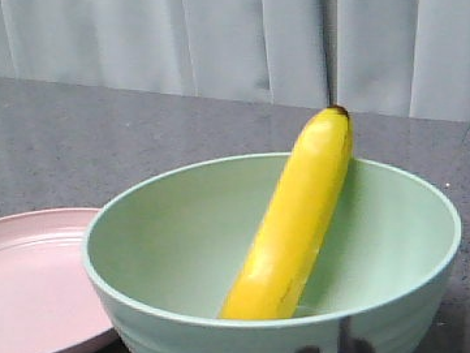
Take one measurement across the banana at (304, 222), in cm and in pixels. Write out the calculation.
Real size ~ 3.9 cm
Opposite edges: (269, 207), (326, 232)
Size in pixels = sqrt((326 - 269)**2 + (232 - 207)**2) = 62 px
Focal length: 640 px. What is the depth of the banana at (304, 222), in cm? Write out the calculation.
Depth = focal length * real size / size in pixels = 640 * 3.9 / 62 = 40.3 cm
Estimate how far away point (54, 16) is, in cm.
95.3
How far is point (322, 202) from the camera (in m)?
0.393
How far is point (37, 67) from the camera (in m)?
1.002
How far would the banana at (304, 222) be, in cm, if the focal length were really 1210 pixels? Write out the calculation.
Depth = focal length * real size / size in pixels = 1210 * 3.9 / 62 = 76.1 cm
